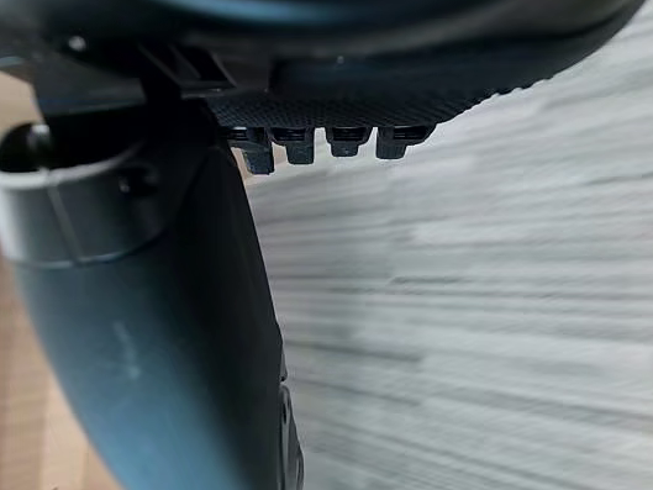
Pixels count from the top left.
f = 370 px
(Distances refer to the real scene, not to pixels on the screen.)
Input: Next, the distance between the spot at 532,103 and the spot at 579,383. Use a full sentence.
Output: Measured in 3D, the distance from the spot at 532,103 to the spot at 579,383 is 414 mm.
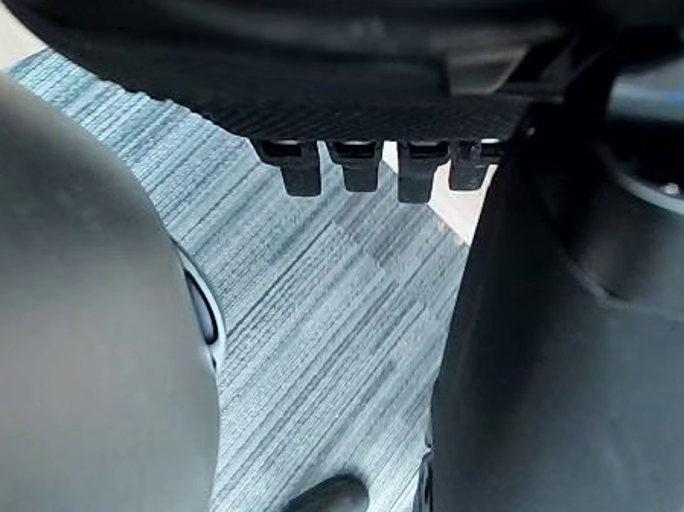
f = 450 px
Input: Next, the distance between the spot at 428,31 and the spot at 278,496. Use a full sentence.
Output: Measured in 3D, the distance from the spot at 428,31 to the spot at 278,496 is 624 mm.
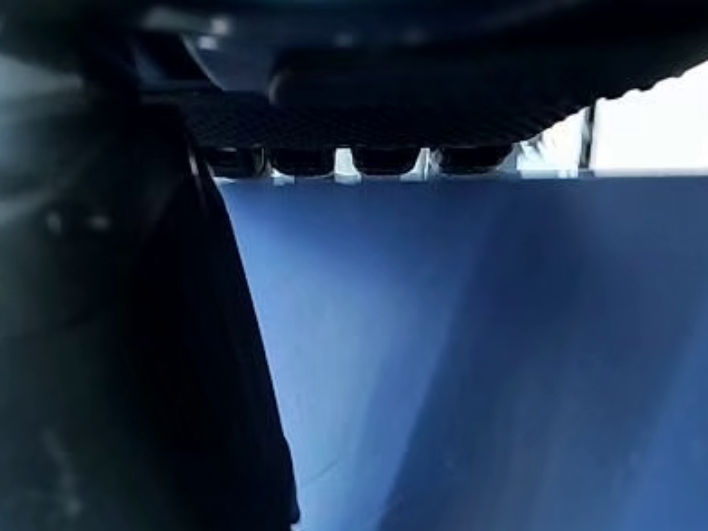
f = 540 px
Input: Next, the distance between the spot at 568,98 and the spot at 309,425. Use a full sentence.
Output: Measured in 3D, the distance from the spot at 568,98 to the spot at 309,425 is 82 mm.
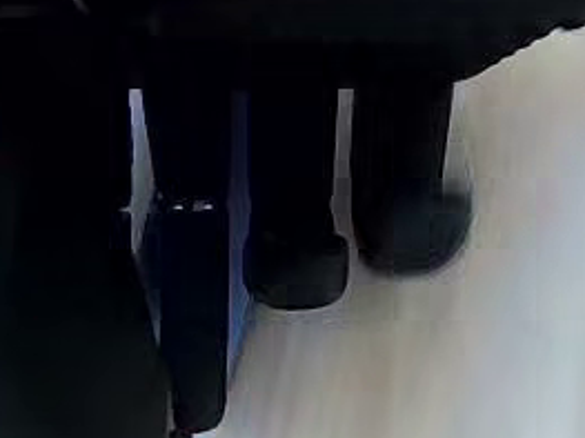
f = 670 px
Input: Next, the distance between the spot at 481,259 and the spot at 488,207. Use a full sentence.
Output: Measured in 3D, the distance from the spot at 481,259 to the spot at 488,207 is 9 mm.
